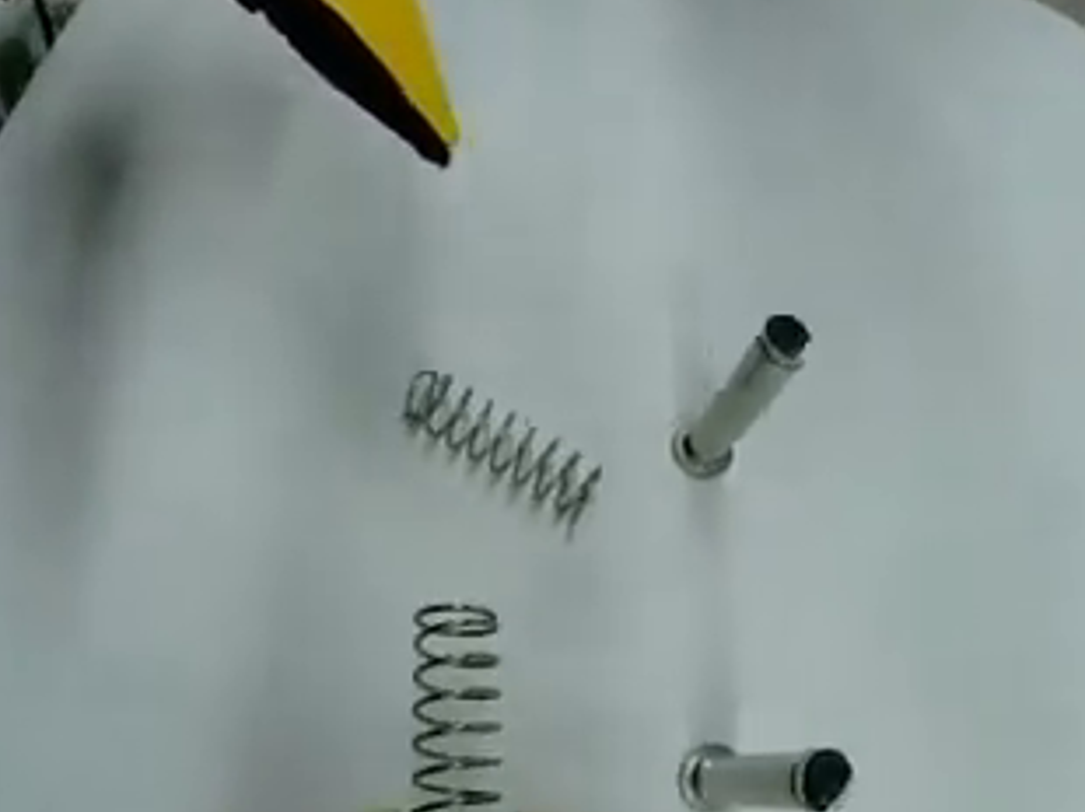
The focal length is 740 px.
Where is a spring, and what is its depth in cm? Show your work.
Position in the image: (495, 439)
Endpoints: (412, 386), (588, 500)
Span in pixels = sqrt((588 - 412)**2 + (500 - 386)**2) = 210 px
Real span ~ 5.5 cm
Distance from the camera = focal length * real span / span in pixels = 740 * 5.5 / 210 = 19.4 cm
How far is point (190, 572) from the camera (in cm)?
17.9
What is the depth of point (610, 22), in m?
0.257
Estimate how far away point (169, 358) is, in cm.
19.9
